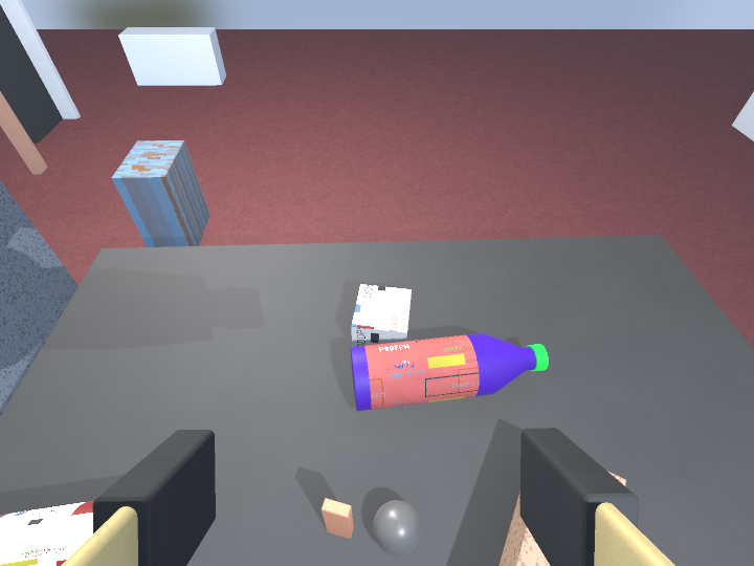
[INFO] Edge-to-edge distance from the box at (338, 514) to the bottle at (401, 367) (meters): 0.10
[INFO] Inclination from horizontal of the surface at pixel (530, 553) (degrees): 0
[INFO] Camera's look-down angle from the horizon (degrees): 47
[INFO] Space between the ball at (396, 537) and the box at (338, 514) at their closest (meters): 0.02
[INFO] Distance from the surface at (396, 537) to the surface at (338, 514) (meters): 0.06
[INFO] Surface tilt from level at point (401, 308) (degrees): 0
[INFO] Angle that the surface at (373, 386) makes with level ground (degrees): 47
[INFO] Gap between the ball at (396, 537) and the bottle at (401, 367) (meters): 0.09
